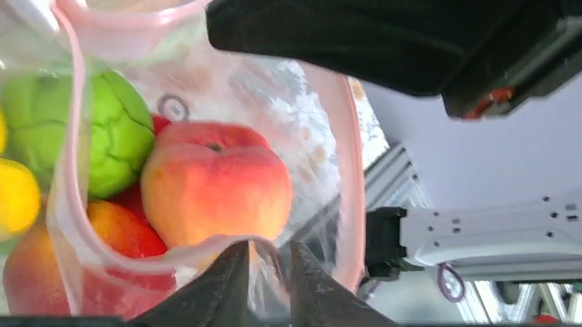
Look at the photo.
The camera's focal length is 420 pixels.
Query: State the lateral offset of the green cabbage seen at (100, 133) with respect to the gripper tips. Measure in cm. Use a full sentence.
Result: Seen from the wrist camera, the green cabbage seen at (100, 133) is offset from the fingertips by 7.6 cm to the left.
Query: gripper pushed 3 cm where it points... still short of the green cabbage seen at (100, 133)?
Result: yep
